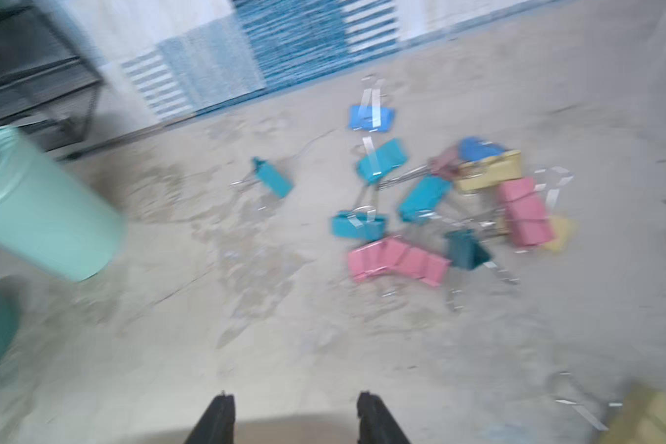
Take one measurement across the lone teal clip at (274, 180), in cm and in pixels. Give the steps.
Physical span ≈ 5.6 cm
Opposite edges: (251, 161), (289, 192)
Span in pixels = √((289 - 251)² + (192 - 161)²) = 49 px
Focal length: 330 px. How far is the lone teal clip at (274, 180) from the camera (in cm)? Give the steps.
Distance = focal length × physical span / span in pixels = 330 × 5.6 / 49 = 37.7 cm
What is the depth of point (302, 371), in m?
0.289
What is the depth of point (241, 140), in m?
0.478
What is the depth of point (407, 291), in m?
0.294
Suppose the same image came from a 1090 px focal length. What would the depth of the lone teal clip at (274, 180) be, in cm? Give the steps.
Distance = focal length × physical span / span in pixels = 1090 × 5.6 / 49 = 124.6 cm
